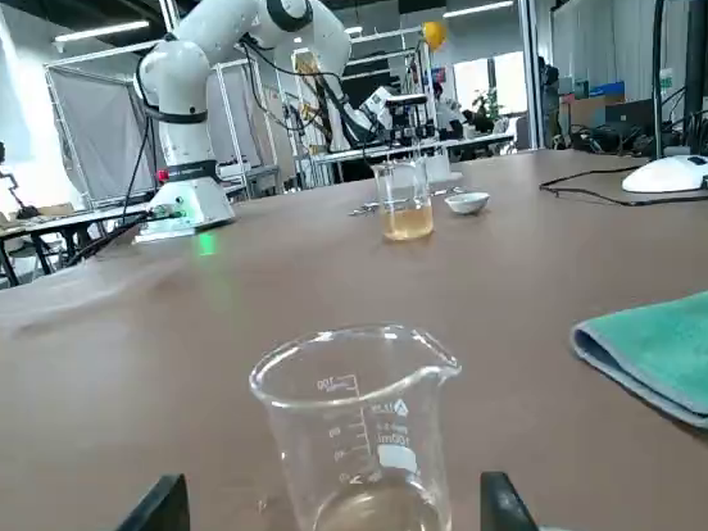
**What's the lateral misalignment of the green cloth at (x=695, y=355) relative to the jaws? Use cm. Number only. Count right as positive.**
16.7

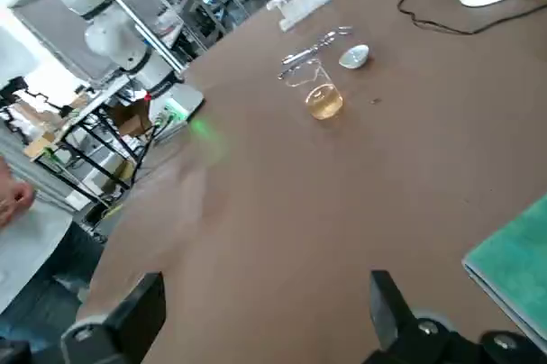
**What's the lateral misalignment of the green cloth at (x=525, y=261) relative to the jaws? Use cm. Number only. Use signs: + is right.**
22.5

